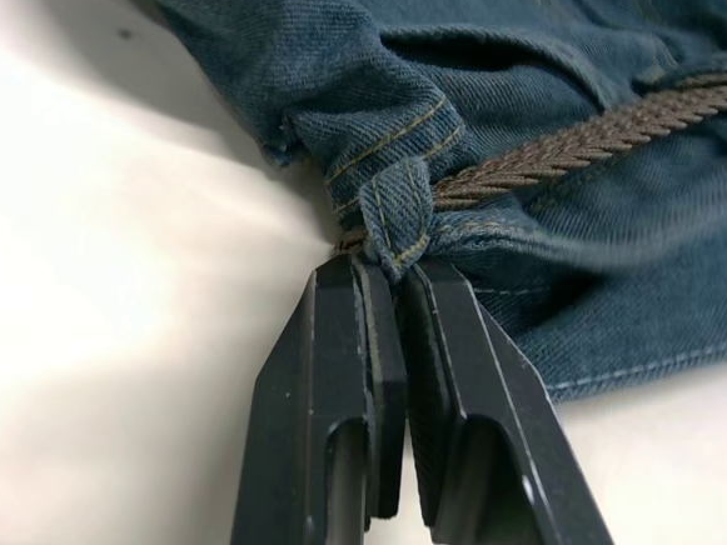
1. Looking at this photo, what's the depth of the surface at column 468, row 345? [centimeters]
Approx. 6.6 cm
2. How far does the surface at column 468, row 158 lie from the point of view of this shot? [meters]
Approx. 0.101 m
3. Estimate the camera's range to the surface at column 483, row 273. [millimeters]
Approx. 96 mm
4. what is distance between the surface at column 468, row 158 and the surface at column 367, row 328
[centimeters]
Approx. 5.0 cm
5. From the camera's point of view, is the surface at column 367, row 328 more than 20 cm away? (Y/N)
N
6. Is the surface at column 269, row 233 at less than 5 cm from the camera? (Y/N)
N
